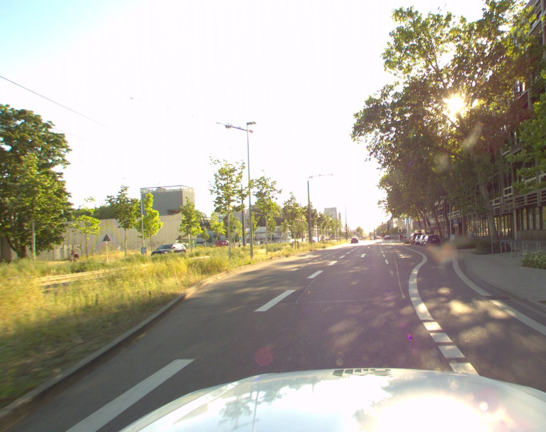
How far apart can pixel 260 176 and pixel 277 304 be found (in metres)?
19.0

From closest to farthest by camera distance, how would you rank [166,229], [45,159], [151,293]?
[151,293] → [45,159] → [166,229]

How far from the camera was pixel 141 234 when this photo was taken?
58.3 meters

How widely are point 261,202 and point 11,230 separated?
30021 mm

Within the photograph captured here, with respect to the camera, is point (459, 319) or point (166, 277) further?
point (166, 277)

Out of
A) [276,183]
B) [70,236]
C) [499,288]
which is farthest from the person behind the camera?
[70,236]

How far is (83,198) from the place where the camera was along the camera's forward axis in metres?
47.3

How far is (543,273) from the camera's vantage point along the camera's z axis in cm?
974

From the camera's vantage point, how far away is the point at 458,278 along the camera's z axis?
11092 mm

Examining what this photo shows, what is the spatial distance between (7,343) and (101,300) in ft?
12.3

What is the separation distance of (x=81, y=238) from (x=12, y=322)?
5248 centimetres

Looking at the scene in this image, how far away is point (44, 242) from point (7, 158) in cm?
867

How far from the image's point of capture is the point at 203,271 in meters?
16.1

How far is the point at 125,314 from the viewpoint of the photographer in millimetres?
7510

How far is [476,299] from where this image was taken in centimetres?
742

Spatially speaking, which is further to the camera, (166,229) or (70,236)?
(166,229)

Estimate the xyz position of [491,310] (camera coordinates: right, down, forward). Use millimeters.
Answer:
(4318, 1851, 6171)

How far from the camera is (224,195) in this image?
1961 centimetres

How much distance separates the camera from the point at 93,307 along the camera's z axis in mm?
7983

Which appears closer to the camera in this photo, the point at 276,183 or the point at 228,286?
the point at 228,286

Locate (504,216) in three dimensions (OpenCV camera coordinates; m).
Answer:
(26.80, -0.07, 36.29)

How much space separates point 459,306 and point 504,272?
20.2 feet

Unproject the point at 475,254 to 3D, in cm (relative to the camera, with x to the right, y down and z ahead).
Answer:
(1351, 250, 2122)
